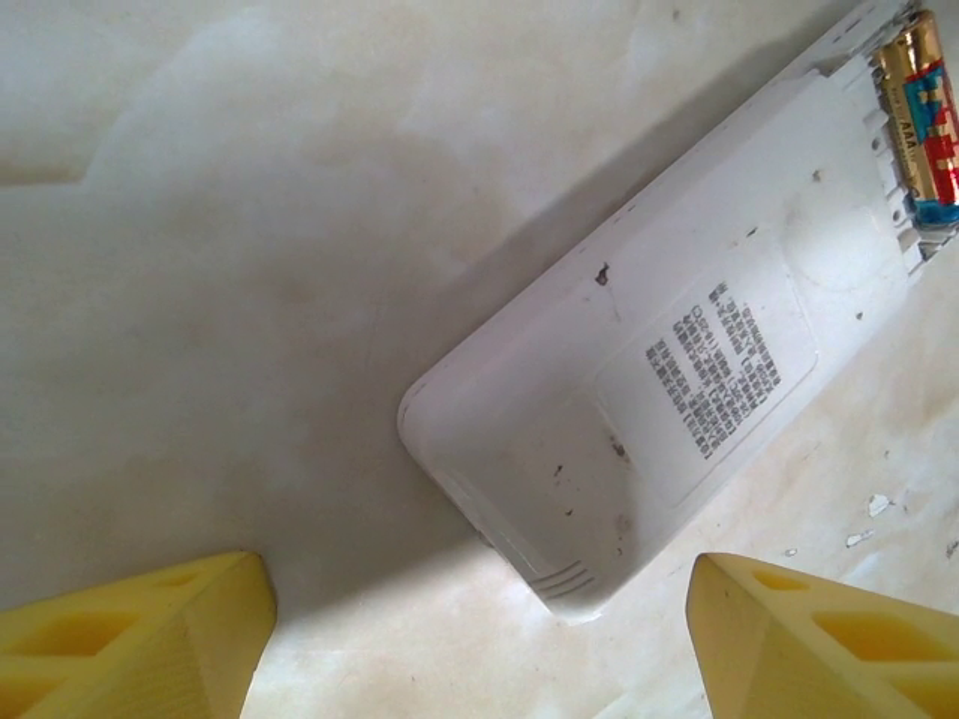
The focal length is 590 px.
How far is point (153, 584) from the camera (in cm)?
7.6
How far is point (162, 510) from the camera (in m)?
0.086
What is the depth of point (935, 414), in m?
0.156
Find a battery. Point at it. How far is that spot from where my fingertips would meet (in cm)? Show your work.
Where the fingertips would meet: pixel (474, 579), depth ≈ 9.4 cm
Battery: pixel (914, 83), depth ≈ 10.6 cm
Forward = object depth - fingertip depth = 10.6 - 9.4 = 1.2 cm
Right of the fingertips ≈ 8.0 cm
Down from the fingertips ≈ -8.5 cm
Straight-line distance = sqrt(forward^2 + right^2 + down^2) = sqrt(1.2^2 + 8.0^2 + (-8.5)^2) = 11.7 cm
